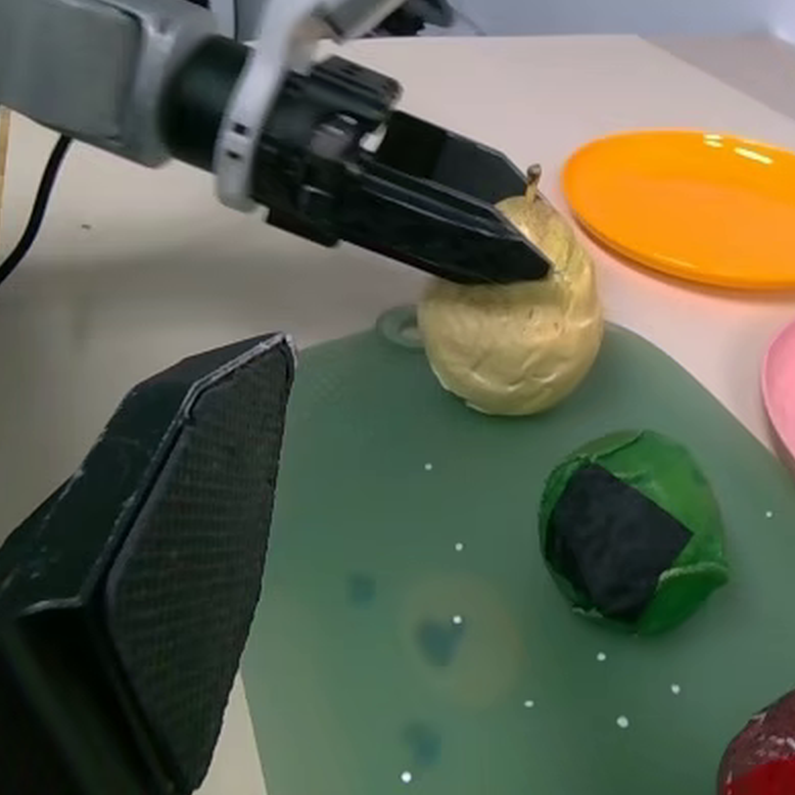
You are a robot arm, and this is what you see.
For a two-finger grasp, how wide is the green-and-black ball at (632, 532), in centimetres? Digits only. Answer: 5.2
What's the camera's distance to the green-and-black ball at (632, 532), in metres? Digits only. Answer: 0.224
